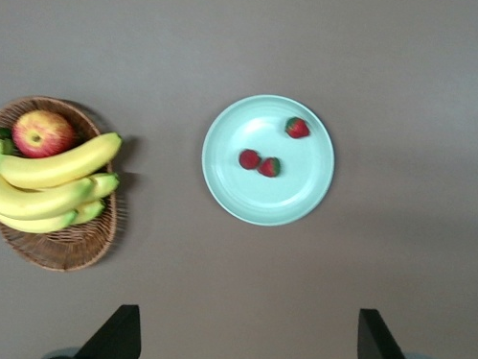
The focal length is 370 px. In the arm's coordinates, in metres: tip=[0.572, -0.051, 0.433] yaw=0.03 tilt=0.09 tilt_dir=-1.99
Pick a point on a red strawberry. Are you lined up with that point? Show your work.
Red strawberry: at (296, 128)
Spot straight below the gripper: (277, 183)
Offset right in the picture ≈ 0.031 m
Offset up in the picture ≈ 0.086 m
Picture right, in the arm's axes = (cos(yaw), sin(yaw)) = (cos(0.03), sin(0.03)) = (1.000, 0.030)
Picture up, in the arm's axes = (-sin(yaw), cos(yaw)) = (-0.030, 1.000)
Move = offset right × picture right + offset up × picture up = 0.031 × (1.000, 0.030) + 0.086 × (-0.030, 1.000) = (0.028, 0.087) m
New position = tip + move = (0.572, -0.051) + (0.028, 0.087) = (0.600, 0.036) m
Length of the move = √(0.028² + 0.087²) = 0.091 m
Lined up (within 0.02 m)? 0.091 ≥ 0.02, so no
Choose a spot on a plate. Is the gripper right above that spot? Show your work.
Plate: at (262, 200)
Spot straight below the gripper: (277, 183)
Offset right in the picture ≈ -0.023 m
Offset up in the picture ≈ -0.026 m
Picture right, in the arm's axes = (cos(yaw), sin(yaw)) = (cos(0.03), sin(0.03)) = (1.000, 0.030)
Picture up, in the arm's axes = (-sin(yaw), cos(yaw)) = (-0.030, 1.000)
Move = offset right × picture right + offset up × picture up = -0.023 × (1.000, 0.030) + (-0.026) × (-0.030, 1.000) = (-0.022, -0.027) m
New position = tip + move = (0.572, -0.051) + (-0.022, -0.027) = (0.550, -0.078) m
Length of the move = √((-0.022)² + (-0.027)²) = 0.035 m
Lined up (within 0.02 m)? 0.035 ≥ 0.02, so no
